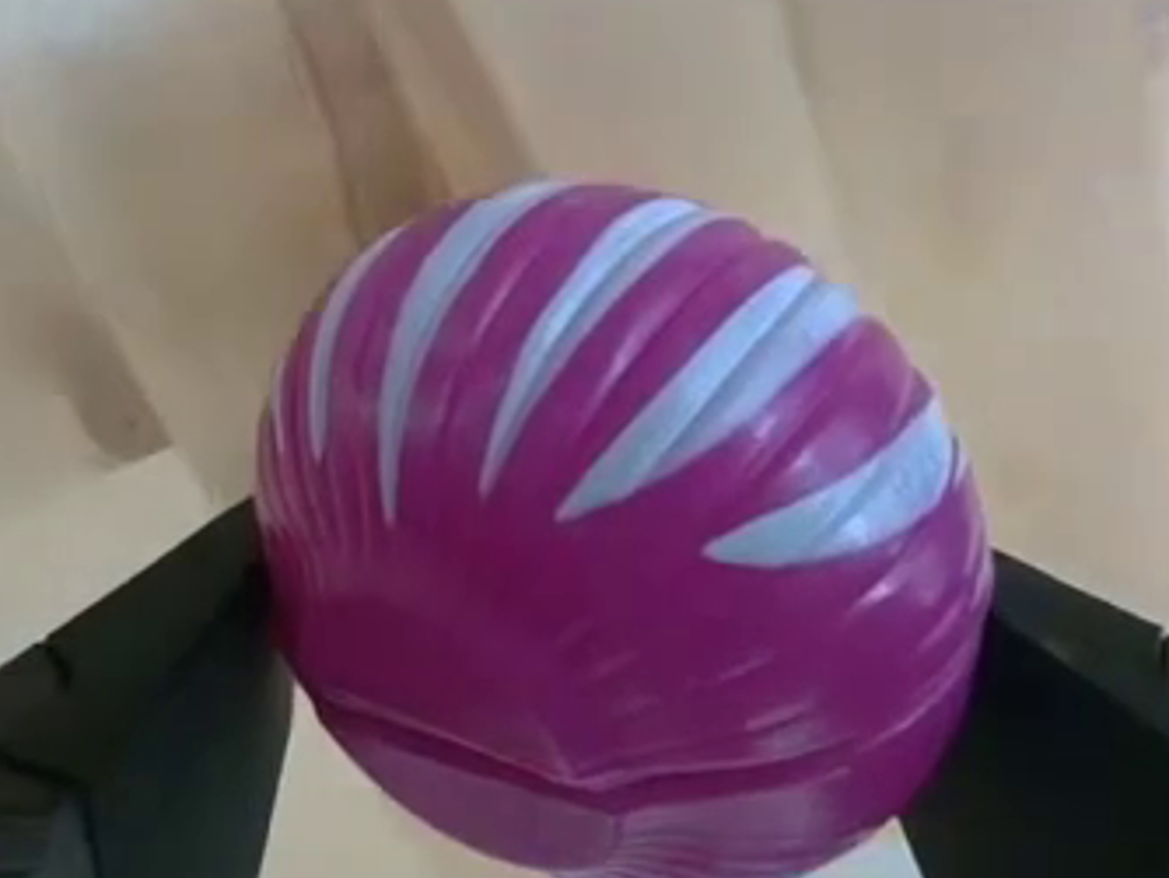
Edge to edge, how wide is the magenta ball?

Approx. 2.1 inches

In this picture, how far from the camera is the magenta ball?

Approx. 2.8 inches

